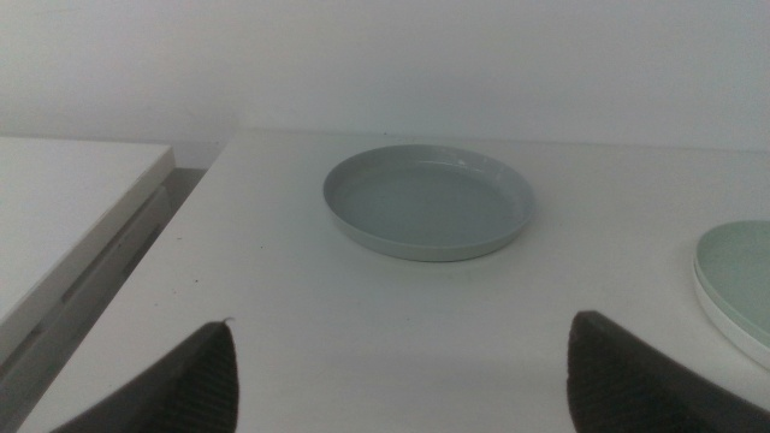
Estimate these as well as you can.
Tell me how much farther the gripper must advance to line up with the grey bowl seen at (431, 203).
Approximately 13.9 in.
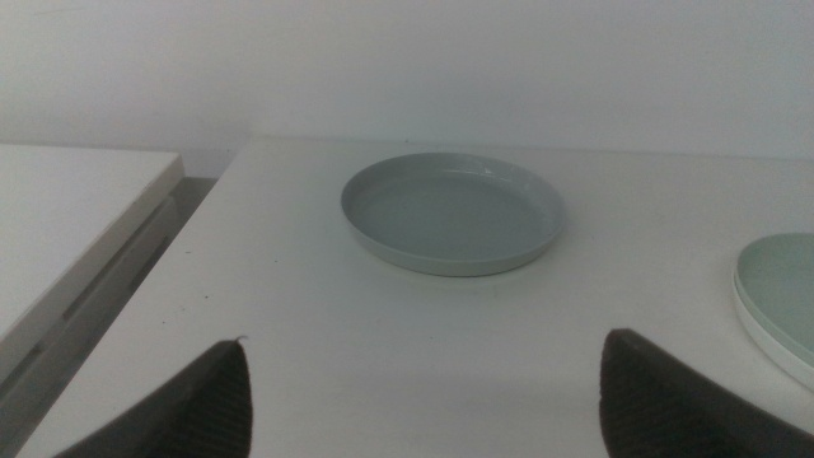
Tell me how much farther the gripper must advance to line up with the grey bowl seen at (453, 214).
Approximately 13.9 in.
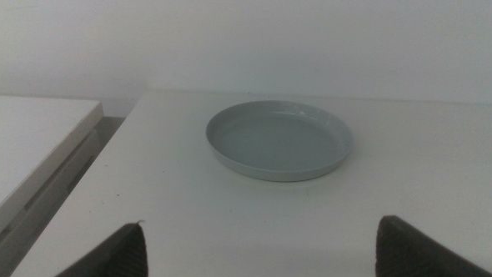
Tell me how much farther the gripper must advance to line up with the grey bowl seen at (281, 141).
Approximately 13.9 in.
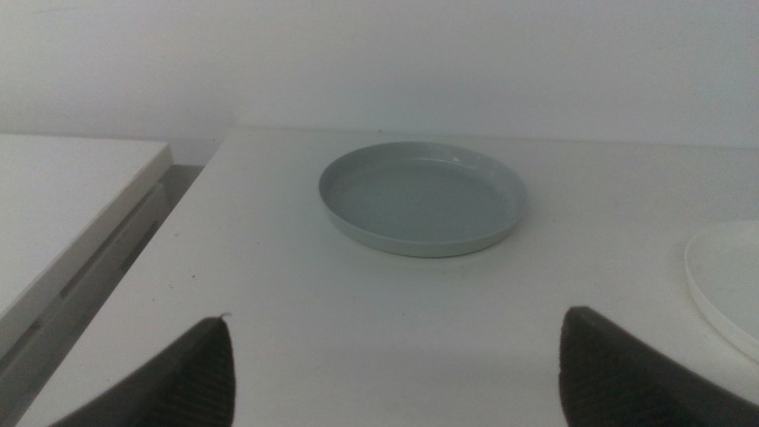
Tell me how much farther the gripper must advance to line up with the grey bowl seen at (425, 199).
Approximately 13.9 in.
